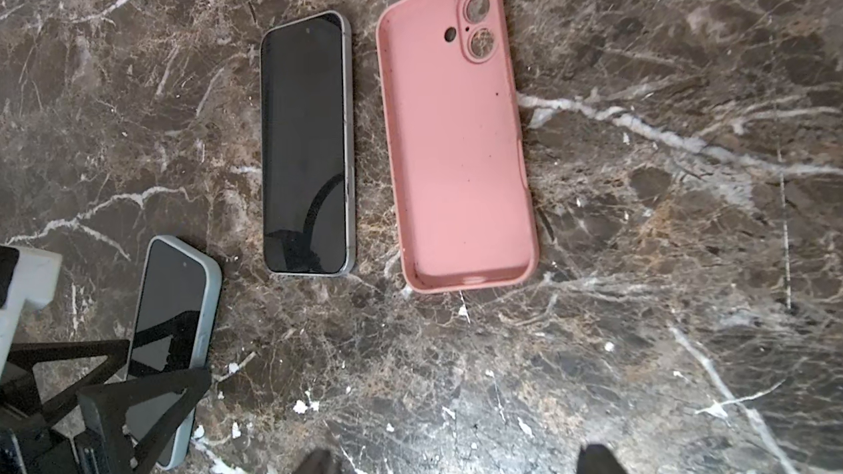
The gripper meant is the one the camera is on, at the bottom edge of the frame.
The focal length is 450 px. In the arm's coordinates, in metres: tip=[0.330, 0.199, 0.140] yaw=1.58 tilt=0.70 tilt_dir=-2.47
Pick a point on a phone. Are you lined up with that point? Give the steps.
Phone: at (306, 50)
Spot straight below the gripper: (580, 347)
Error right in the image ≈ -0.158 m
Error up in the image ≈ 0.155 m
Image right, in the arm's axes = (cos(yaw), sin(yaw)) = (cos(1.58), sin(1.58)) = (-0.009, 1.000)
Image up, in the arm's axes = (-sin(yaw), cos(yaw)) = (-1.000, -0.009)
Move = error right * image right + error up * image up = -0.158 * (-0.009, 1.000) + 0.155 * (-1.000, -0.009) = (-0.154, -0.159) m
New position = tip + move = (0.330, 0.199) + (-0.154, -0.159) = (0.176, 0.040) m
Length of the move = sqrt((-0.154)^2 + (-0.159)^2) = 0.221 m
Lined up (within 0.02 m)? 0.221 >= 0.02, so no
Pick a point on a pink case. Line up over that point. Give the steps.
Pink case: at (466, 214)
Spot straight below the gripper: (580, 347)
Error right in the image ≈ -0.055 m
Error up in the image ≈ 0.060 m
Image right, in the arm's axes = (cos(yaw), sin(yaw)) = (cos(1.58), sin(1.58)) = (-0.009, 1.000)
Image up, in the arm's axes = (-sin(yaw), cos(yaw)) = (-1.000, -0.009)
Move = error right * image right + error up * image up = -0.055 * (-0.009, 1.000) + 0.060 * (-1.000, -0.009) = (-0.060, -0.056) m
New position = tip + move = (0.330, 0.199) + (-0.060, -0.056) = (0.270, 0.143) m
Length of the move = sqrt((-0.060)^2 + (-0.056)^2) = 0.082 m
Lined up to begin with (within 0.02 m)? 0.082 >= 0.02, so no
